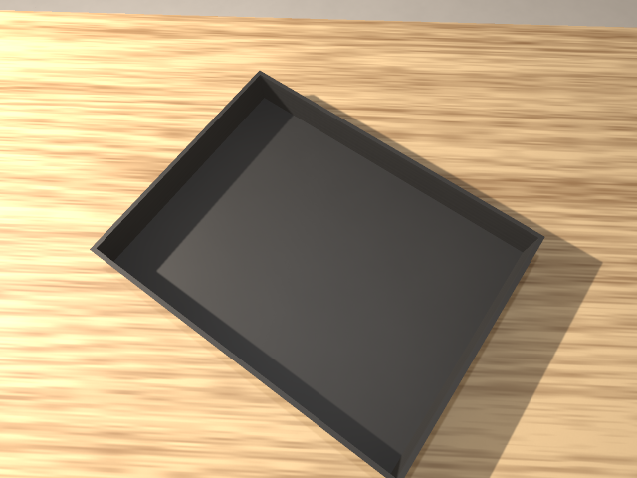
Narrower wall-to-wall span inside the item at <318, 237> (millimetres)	151
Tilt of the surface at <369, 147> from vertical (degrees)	0
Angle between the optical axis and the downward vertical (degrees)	22
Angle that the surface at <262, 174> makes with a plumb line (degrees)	90
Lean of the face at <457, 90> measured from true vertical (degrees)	90
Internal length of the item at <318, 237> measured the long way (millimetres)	202
